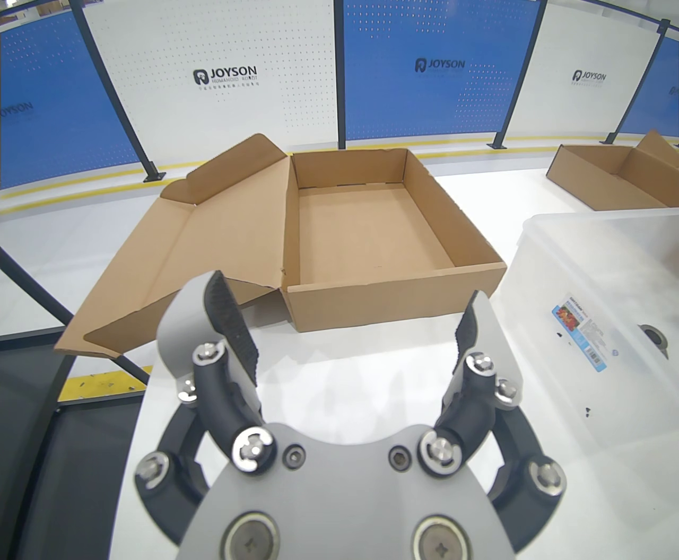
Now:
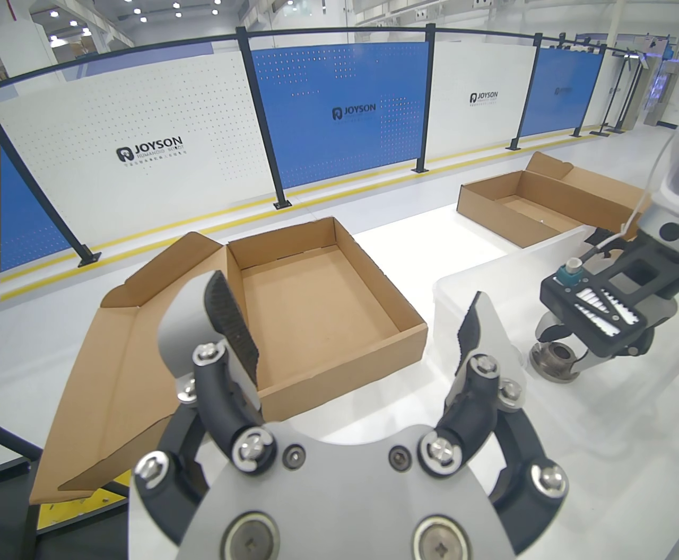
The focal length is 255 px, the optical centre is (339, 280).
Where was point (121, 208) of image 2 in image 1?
[188, 132]
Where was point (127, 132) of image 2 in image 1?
[206, 54]
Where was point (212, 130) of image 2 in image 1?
[287, 63]
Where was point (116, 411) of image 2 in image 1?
[159, 289]
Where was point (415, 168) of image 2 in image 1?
[491, 143]
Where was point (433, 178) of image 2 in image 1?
[510, 157]
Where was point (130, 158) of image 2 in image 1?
[205, 81]
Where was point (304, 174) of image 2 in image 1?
[372, 128]
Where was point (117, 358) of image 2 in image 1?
[167, 246]
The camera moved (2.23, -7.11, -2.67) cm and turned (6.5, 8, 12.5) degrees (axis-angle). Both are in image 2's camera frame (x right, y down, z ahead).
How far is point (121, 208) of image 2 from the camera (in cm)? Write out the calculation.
In image 1: (188, 132)
Lens distortion: too large to triangulate
Depth: about 162.4 cm
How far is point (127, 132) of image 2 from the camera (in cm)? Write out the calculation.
In image 1: (206, 54)
Lens distortion: too large to triangulate
Depth: about 142.4 cm
